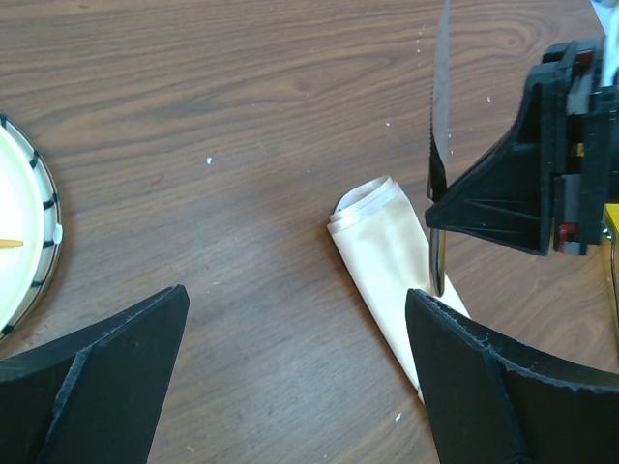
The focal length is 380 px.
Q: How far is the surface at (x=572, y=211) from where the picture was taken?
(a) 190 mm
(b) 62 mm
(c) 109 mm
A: (a) 190 mm
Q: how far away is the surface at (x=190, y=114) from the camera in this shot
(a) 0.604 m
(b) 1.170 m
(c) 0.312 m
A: (c) 0.312 m
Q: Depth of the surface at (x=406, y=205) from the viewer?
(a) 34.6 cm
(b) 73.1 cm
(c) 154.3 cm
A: (a) 34.6 cm
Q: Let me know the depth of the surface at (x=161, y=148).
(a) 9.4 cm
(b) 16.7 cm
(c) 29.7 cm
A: (c) 29.7 cm
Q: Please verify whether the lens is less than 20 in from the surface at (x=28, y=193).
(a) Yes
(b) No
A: (a) Yes
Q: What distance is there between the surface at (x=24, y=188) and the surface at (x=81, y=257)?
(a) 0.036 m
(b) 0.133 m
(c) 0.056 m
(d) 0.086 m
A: (c) 0.056 m
